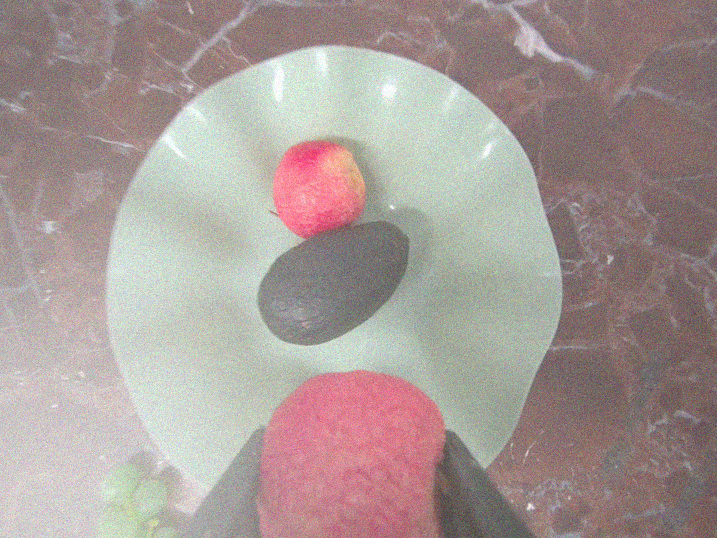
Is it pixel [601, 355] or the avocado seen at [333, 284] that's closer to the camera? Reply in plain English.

The avocado seen at [333, 284] sits closer.

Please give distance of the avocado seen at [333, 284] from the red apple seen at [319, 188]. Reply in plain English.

Around 5.0 centimeters.

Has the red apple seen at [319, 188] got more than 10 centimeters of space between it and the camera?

Yes

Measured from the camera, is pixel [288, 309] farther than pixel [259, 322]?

No

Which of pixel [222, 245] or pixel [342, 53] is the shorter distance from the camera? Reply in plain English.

It's pixel [342, 53].

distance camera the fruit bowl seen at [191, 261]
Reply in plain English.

Maybe 17.8 centimeters.

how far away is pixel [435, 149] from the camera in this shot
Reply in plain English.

It's 18.0 centimeters away.

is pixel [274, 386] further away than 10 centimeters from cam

Yes

